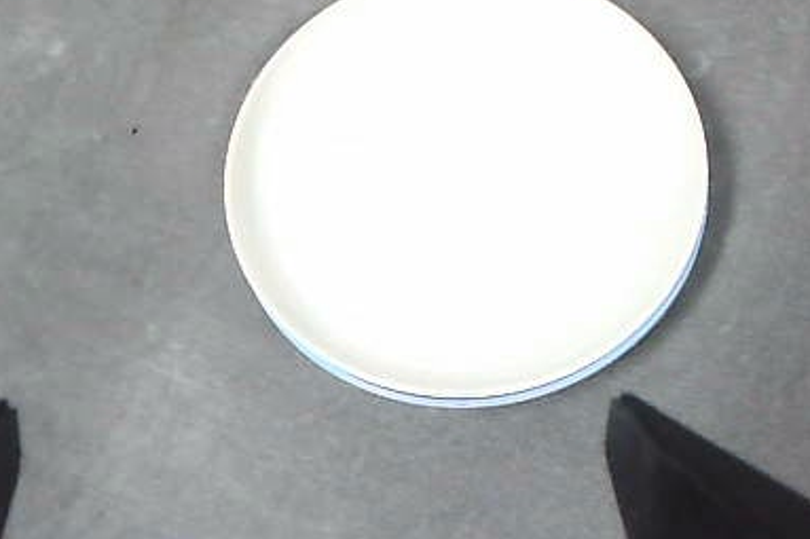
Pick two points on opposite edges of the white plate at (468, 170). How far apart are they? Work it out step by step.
Actual size: about 21.0 cm
Edges: (225, 184), (707, 184)
Size in the image = 707 - 225 = 482 px
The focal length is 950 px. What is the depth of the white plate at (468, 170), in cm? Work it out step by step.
Depth = focal length * actual size / size in the image = 950 * 21.0 / 482 = 41.4 cm
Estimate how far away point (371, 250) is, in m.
0.426
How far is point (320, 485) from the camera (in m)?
0.388
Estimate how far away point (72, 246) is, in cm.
46.7
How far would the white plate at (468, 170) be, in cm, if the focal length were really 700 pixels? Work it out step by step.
Depth = focal length * actual size / size in the image = 700 * 21.0 / 482 = 30.5 cm
